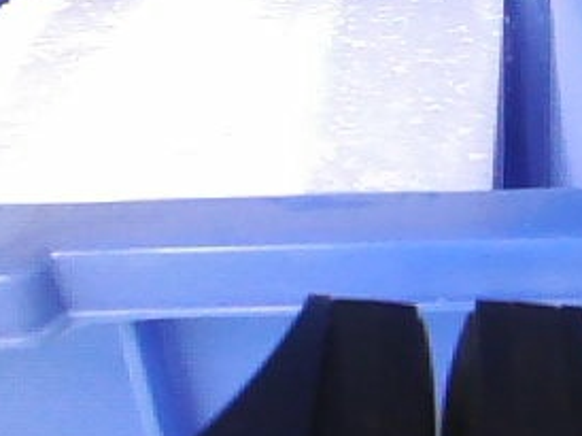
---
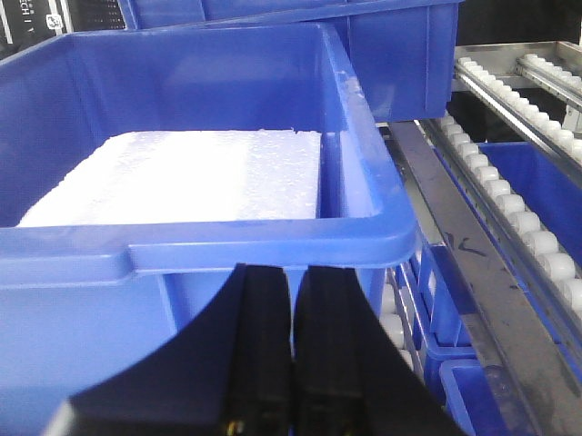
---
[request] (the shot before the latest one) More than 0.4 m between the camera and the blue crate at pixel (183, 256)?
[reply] No.
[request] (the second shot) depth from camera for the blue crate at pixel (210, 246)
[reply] I'd say 0.184 m.
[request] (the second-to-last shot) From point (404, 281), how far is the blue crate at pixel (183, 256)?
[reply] About 0.039 m apart.
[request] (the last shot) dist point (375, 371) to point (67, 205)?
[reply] They're about 0.379 m apart.
